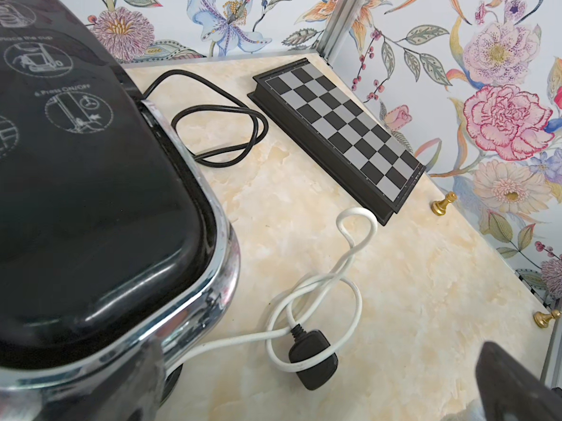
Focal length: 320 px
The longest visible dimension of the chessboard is 313 mm.
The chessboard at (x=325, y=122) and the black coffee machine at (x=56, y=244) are 470 mm apart.
